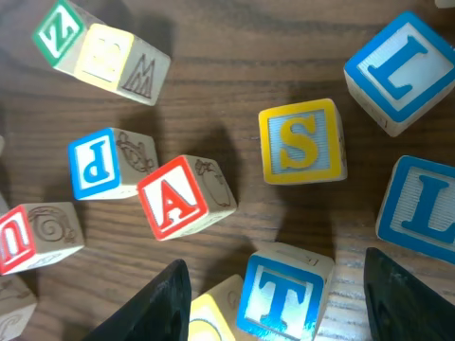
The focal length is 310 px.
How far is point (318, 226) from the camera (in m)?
0.142
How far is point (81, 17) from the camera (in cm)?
16.2
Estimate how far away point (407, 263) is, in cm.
12.9
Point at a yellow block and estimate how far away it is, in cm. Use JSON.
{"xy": [107, 44], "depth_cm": 15.2}
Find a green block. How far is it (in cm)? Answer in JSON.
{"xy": [57, 33], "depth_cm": 16.5}
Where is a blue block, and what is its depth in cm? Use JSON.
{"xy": [438, 203], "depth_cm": 10.0}
